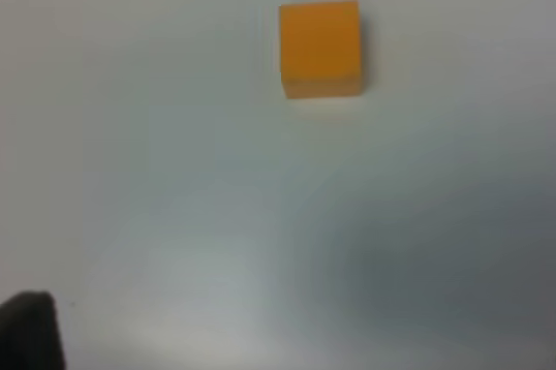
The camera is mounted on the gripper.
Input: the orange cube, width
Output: 4.1 centimeters
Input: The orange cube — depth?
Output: 30.7 centimeters
